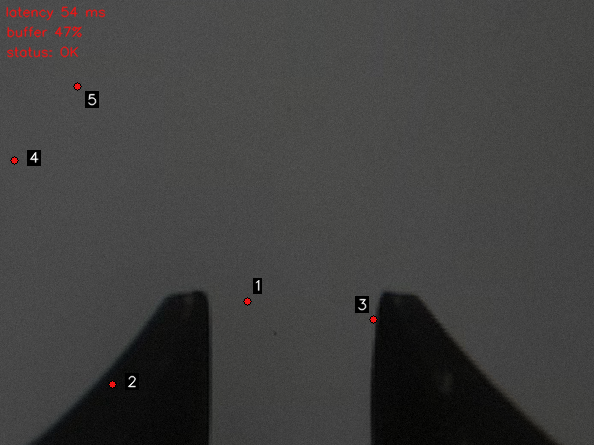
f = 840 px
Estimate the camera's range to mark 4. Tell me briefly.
Mark 4 is at a depth of 0.381 m.

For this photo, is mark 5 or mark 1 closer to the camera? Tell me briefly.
Comparing mark 5 and mark 1, the smaller distance from the camera belongs to mark 1.

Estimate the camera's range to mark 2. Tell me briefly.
Mark 2 is at a depth of 0.093 m.

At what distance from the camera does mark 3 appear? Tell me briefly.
The z-distance from the camera to mark 3 is 0.336 m.

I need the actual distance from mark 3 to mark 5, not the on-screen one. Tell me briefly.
A string stretched from mark 3 to mark 5 would measure 0.190 m.

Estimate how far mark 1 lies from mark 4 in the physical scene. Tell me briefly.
Mark 4 and mark 1 are 0.131 m apart.

